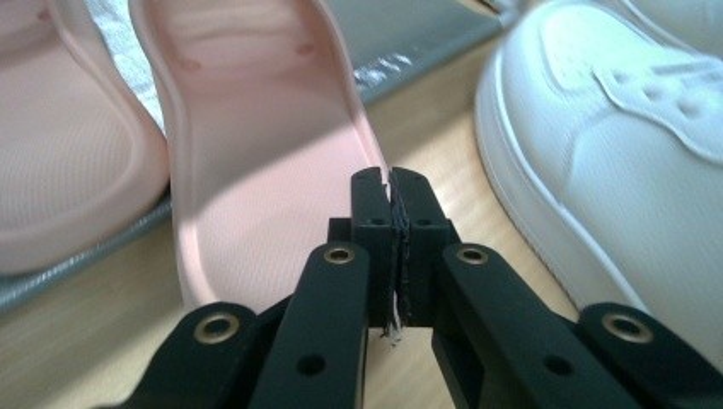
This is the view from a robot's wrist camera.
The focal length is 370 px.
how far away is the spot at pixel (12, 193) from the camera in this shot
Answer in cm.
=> Around 14.3 cm.
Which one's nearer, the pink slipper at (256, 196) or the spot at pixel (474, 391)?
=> The spot at pixel (474, 391).
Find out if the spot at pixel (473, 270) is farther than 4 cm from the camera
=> Yes.
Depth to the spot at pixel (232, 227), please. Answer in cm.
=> Around 12.9 cm.
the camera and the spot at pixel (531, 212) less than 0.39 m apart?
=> Yes.
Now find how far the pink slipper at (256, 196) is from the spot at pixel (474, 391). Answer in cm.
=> Around 10.2 cm.
